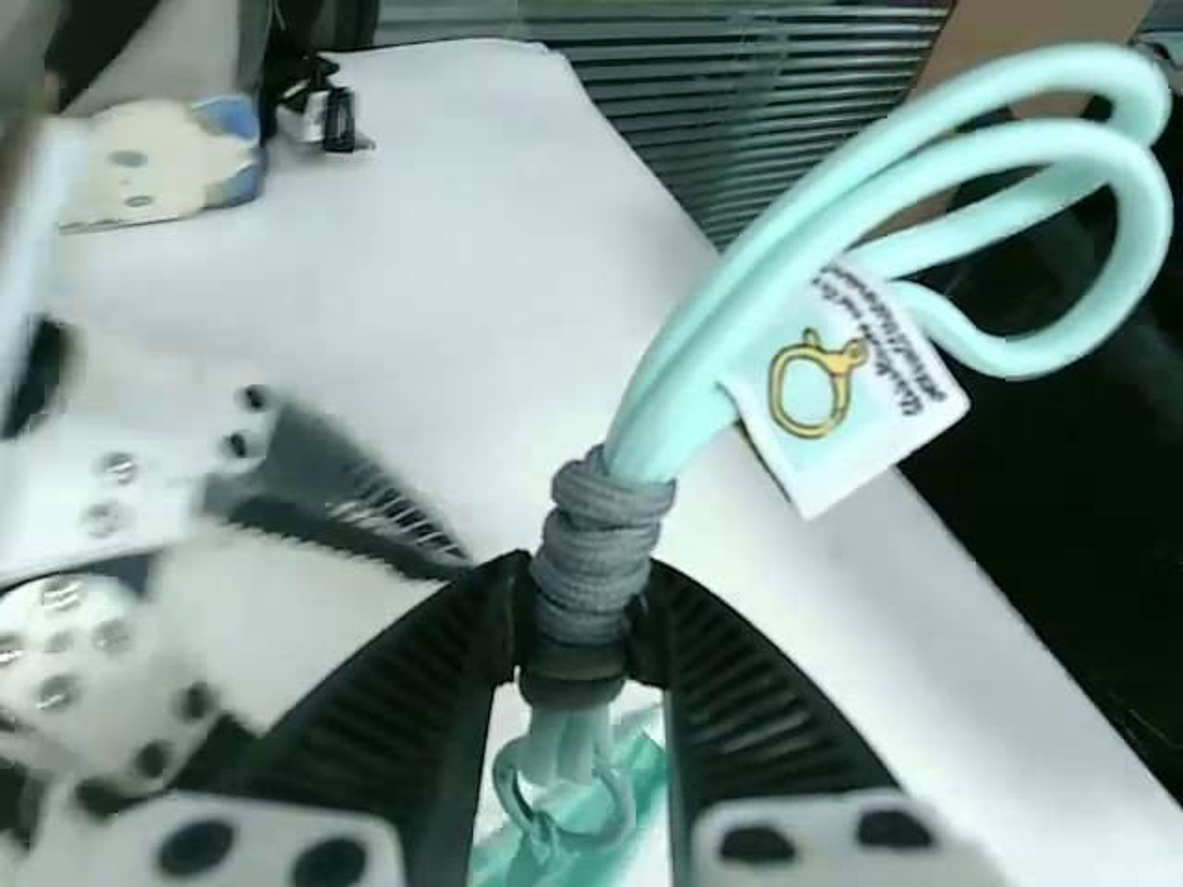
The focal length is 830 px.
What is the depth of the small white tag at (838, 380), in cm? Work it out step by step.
Real size ~ 2.9 cm
Opposite edges: (752, 440), (917, 327)
Size in the image = sqrt((917 - 752)**2 + (440 - 327)**2) = 200 px
Distance from the camera = focal length * real size / size in the image = 830 * 2.9 / 200 = 12.0 cm
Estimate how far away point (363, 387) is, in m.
0.487
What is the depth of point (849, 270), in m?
0.124
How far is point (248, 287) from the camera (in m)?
0.505
